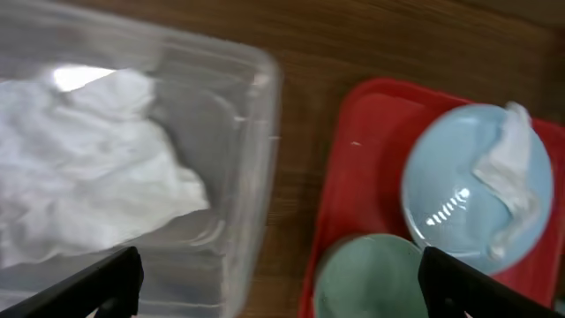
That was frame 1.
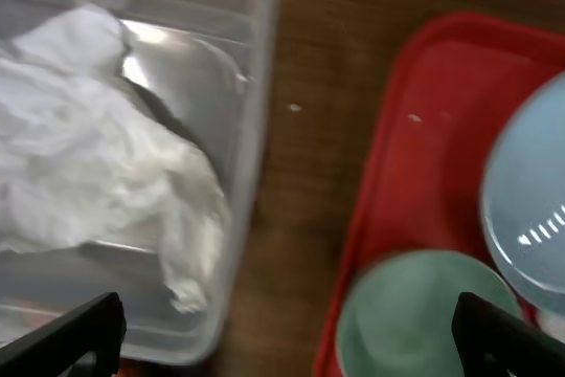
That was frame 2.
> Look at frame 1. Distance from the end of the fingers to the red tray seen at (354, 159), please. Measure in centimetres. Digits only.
22.6
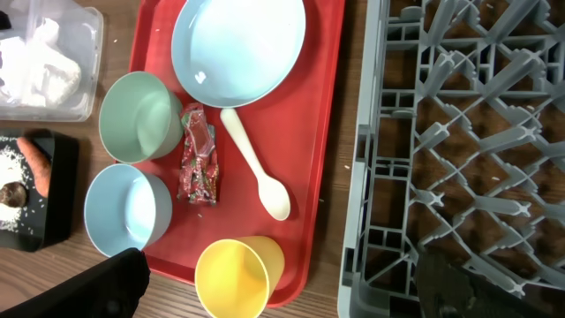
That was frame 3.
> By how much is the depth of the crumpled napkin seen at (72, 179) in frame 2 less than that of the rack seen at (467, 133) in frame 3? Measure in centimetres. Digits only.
5.4
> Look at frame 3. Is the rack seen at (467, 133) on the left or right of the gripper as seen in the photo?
right
